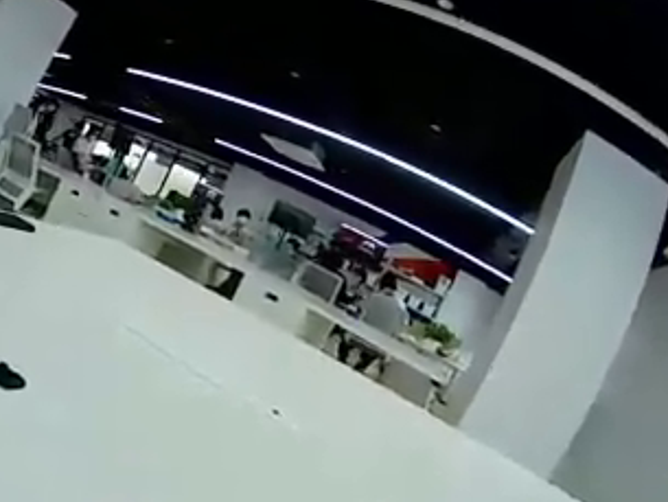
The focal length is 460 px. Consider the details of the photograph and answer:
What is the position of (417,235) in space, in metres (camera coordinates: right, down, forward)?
(0.755, -0.151, 4.152)

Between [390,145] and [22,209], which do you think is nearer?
[22,209]

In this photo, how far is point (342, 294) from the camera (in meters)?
4.129

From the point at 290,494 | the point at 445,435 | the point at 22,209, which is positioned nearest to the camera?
the point at 290,494

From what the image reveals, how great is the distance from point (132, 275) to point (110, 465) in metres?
0.638

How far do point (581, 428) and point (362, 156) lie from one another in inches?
113.46

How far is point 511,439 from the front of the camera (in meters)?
2.305

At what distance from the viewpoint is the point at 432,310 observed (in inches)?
162.89

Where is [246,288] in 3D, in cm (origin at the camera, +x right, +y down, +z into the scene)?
(-47.1, 19.9, 245.4)

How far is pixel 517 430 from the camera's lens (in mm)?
2306

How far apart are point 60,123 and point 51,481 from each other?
486.1cm

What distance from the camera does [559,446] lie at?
2.244 m

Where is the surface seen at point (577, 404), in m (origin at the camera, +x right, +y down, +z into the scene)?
(1.420, 0.783, 2.263)

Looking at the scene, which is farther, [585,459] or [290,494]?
[585,459]

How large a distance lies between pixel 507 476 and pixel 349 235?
344.2 cm

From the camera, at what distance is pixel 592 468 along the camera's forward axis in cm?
242.3

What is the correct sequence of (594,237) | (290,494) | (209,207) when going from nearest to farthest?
1. (290,494)
2. (594,237)
3. (209,207)

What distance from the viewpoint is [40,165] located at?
2915mm

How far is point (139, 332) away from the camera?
1.625ft

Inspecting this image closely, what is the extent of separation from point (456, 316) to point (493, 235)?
82.4cm

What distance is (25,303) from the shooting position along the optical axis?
384mm

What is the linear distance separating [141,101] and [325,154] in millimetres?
1857

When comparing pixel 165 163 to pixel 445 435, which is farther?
pixel 165 163
